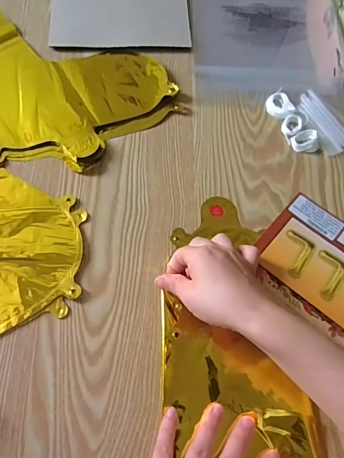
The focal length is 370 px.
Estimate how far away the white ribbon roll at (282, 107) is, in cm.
45.7
